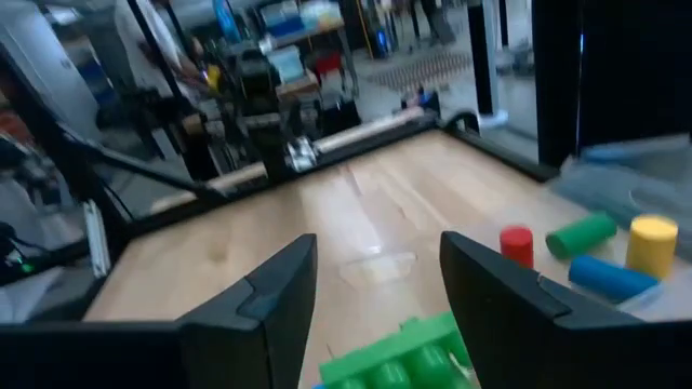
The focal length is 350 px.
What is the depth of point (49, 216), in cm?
287.1
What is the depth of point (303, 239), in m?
0.099
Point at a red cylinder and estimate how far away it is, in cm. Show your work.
Location: (515, 236)
Edge pixels: (501, 247), (532, 247)
Size in the image = 532 - 501 = 31 px
Actual size ~ 2.7 cm
Distance = focal length * actual size / size in the image = 350 * 2.7 / 31 = 30.5 cm
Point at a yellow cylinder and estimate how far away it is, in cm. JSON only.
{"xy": [652, 228], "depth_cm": 28.9}
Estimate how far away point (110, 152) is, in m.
0.724
